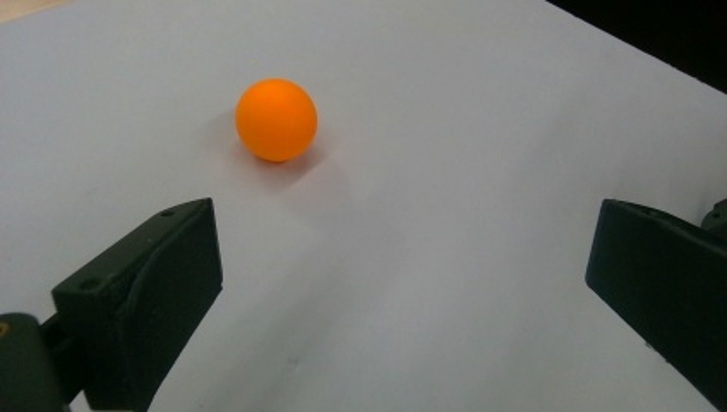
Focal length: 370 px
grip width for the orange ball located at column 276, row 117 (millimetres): 39
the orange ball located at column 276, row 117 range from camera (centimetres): 17
